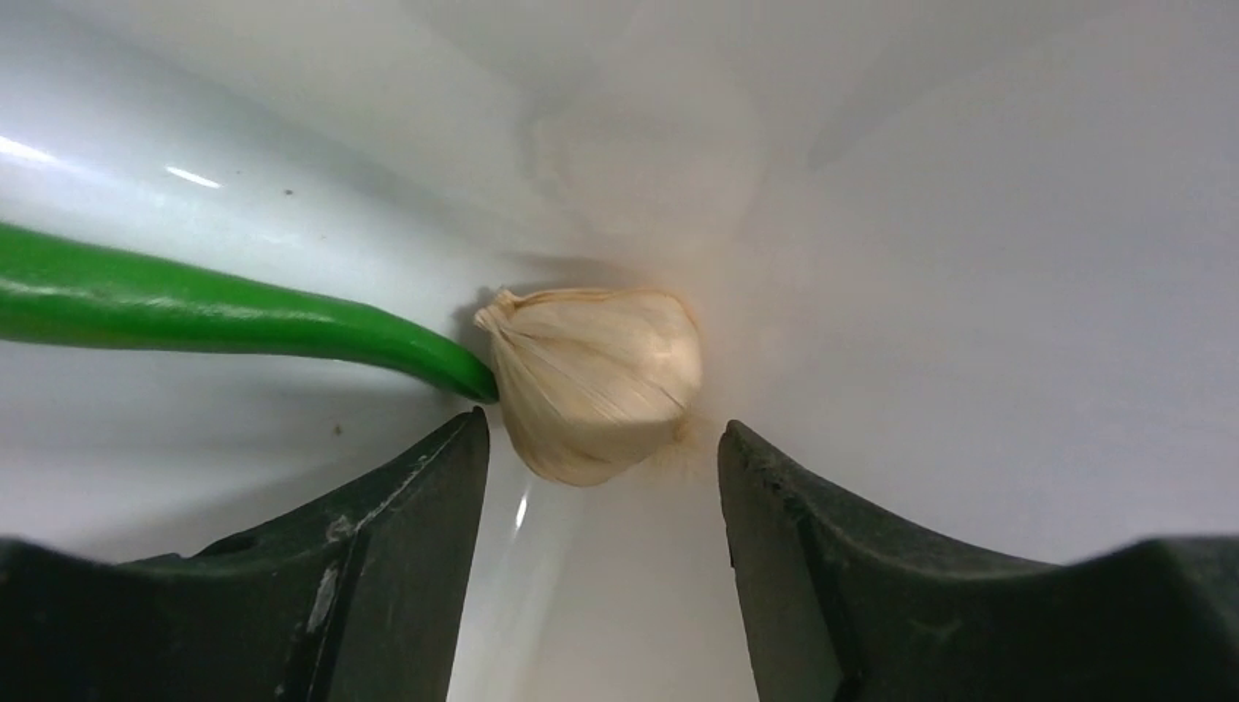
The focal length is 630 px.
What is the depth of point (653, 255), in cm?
14.9
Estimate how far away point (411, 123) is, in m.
0.116
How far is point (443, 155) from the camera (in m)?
0.124
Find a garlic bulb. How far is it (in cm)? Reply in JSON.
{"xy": [595, 350], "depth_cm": 13.0}
